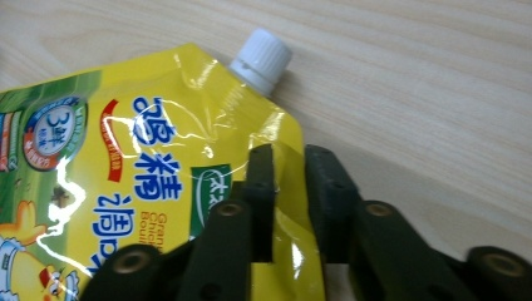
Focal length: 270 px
**Question:** Confirm or deny: the white cap is wider than 5cm. Return a boolean.
**Answer:** false

**Question:** What's the distance to the white cap from the camera position?
**Answer:** about 11cm

